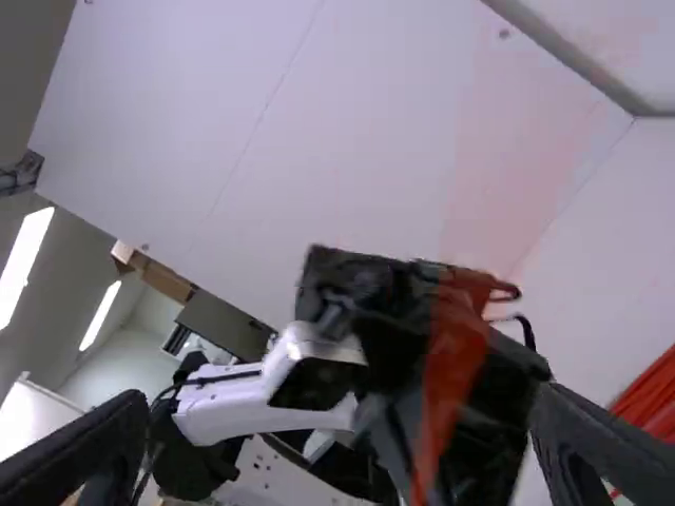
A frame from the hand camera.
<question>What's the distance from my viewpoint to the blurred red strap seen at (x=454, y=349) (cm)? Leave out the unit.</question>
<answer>20.0</answer>
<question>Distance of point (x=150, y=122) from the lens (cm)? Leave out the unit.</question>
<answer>78.2</answer>
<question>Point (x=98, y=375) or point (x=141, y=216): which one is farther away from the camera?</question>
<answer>point (x=98, y=375)</answer>
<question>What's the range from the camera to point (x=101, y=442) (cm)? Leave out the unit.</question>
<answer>7.7</answer>
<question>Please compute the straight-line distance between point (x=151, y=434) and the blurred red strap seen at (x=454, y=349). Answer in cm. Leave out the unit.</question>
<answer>29.9</answer>
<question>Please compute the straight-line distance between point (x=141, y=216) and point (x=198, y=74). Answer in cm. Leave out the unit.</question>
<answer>30.7</answer>
